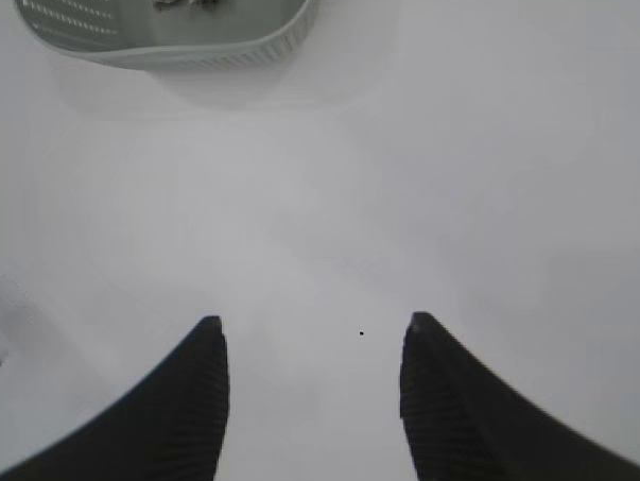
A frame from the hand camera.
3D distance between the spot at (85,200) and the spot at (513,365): 29.9 cm.
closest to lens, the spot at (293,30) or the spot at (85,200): The spot at (293,30).
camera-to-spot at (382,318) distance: 34.1 cm.
